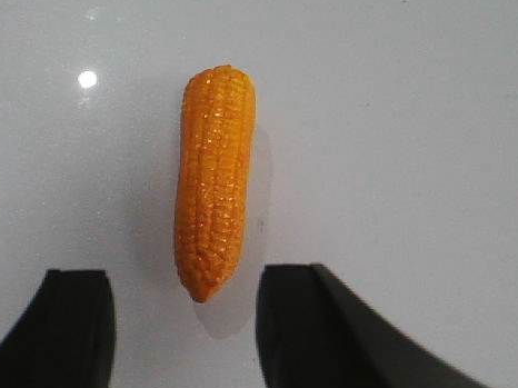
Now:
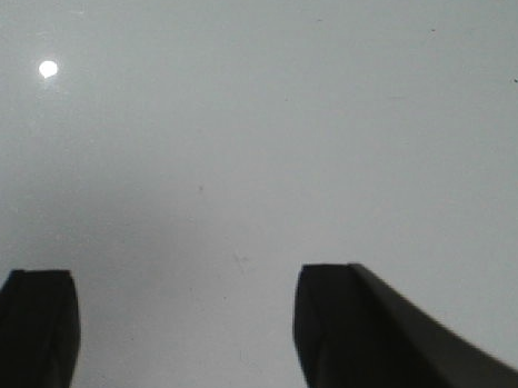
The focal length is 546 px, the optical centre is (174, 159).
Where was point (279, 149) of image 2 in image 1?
[359, 168]
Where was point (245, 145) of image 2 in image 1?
[313, 163]
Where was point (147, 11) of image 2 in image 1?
[184, 2]
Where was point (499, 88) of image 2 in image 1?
out of view
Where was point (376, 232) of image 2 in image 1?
[499, 277]
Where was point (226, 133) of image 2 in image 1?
[288, 150]
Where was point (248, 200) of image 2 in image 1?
[321, 236]
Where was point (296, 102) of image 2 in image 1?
[378, 106]
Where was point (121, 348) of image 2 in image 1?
out of view
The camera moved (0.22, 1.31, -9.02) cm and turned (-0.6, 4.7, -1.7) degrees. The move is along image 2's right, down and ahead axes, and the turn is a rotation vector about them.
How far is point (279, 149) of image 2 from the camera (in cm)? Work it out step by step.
In image 1: (359, 168)
Lens distortion: small
With the camera's turn undone = (359, 168) rotated by (0.6, -4.7, 1.7) degrees = (310, 167)
Disparity in x = 310 - 279 = 31 px
Pixels from centre = 310 - 174 = 136 px
Depth = (focal length · move right - pixels from centre · move ahead) / disparity = (546 · 0.22 - 136 · (-9.02)) / 31 = (120.12 - (-1226.72)) / 31 = 1346.84 / 31 = 43.4 cm
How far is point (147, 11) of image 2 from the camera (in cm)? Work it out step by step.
In image 1: (184, 2)
Lens distortion: small
With the camera's turn undone = (184, 2) rotated by (0.6, -4.7, 1.7) degrees = (144, -5)
Disparity in y = -5 - 11 = -16 px
Pixels from centre = -5 - 159 = -164 px
Depth = (focal length · move down - pixels from centre · move ahead) / disparity = (546 · 1.31 - (-164) · (-9.02)) / (-16) = (715.26 - 1479.28) / (-16) = -764.02 / (-16) = 47.8 cm
